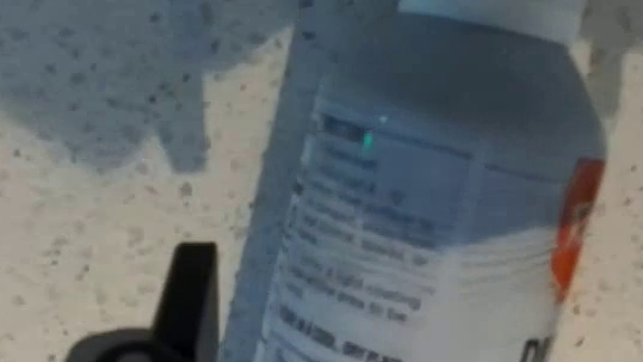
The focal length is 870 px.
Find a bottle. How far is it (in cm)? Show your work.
Location: (455, 143)
Opposite edges: (311, 119), (593, 200)
Size in the image = sqrt((593 - 311)^2 + (200 - 119)^2) = 293 px
Actual size ≈ 5.2 cm
Distance = focal length * actual size / size in the image = 870 * 5.2 / 293 = 15.4 cm
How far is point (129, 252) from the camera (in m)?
0.20
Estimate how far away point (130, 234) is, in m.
0.20
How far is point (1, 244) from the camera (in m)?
0.19
